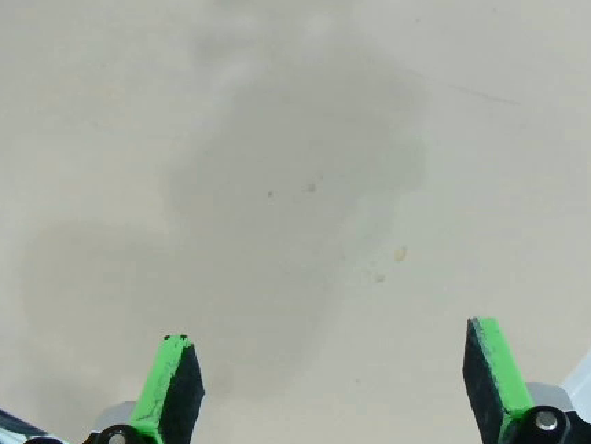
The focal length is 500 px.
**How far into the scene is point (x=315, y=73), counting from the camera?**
I'd say 28.6 cm.

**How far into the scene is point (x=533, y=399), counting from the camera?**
I'd say 9.3 cm.

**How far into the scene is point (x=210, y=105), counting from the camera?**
I'd say 28.6 cm.

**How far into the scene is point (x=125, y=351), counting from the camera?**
I'd say 34.0 cm.

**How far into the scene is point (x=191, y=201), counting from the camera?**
I'd say 30.6 cm.

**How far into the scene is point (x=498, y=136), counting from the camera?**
I'd say 31.1 cm.

